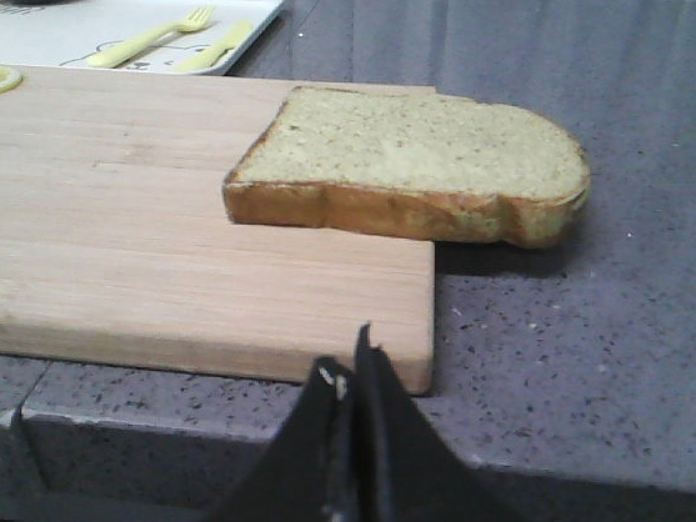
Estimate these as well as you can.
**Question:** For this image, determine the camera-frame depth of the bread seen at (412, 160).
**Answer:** It's roughly 257 mm from the lens.

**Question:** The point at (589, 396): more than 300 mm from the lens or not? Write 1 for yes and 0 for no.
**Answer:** 0

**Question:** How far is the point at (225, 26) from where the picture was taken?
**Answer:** Depth: 538 mm.

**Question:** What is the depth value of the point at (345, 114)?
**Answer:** It's roughly 301 mm from the lens.

